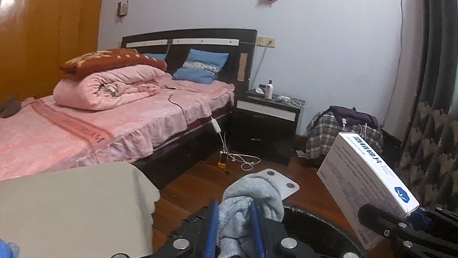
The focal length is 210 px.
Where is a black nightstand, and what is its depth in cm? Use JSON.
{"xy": [262, 128], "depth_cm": 151.3}
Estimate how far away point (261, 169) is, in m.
1.480
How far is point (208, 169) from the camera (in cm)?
141.7
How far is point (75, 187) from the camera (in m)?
0.356
